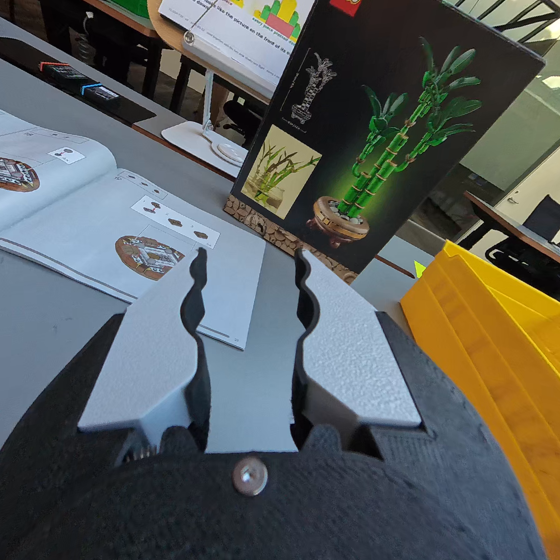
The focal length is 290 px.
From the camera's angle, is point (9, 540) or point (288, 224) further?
point (288, 224)

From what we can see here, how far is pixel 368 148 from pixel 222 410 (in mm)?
275

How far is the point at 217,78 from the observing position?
145.9 cm

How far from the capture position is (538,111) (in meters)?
3.65

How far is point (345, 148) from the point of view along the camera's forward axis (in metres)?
0.30

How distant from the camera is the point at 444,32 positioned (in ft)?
0.81

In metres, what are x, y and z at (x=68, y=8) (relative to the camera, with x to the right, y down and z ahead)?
(-1.033, -1.325, 1.288)

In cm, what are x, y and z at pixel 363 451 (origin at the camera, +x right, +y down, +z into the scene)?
(1.8, 3.7, 6.6)

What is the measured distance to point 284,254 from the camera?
370mm

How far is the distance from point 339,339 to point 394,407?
0.071 ft

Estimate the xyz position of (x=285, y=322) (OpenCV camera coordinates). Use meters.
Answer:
(0.003, 0.040, 0.278)

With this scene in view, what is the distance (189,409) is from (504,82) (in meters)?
0.34

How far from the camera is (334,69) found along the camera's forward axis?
0.27 m

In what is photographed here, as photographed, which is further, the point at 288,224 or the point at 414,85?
the point at 288,224

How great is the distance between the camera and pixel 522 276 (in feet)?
7.65

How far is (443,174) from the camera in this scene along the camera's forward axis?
29.7cm

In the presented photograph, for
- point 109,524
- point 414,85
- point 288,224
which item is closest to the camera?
point 109,524

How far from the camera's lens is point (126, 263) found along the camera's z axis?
0.23 meters

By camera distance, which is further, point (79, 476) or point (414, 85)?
point (414, 85)

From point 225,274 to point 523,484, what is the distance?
0.900ft

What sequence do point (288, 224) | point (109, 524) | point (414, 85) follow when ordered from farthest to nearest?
point (288, 224) > point (414, 85) > point (109, 524)

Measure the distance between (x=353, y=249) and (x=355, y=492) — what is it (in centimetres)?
32.0

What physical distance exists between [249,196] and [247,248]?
0.224 feet
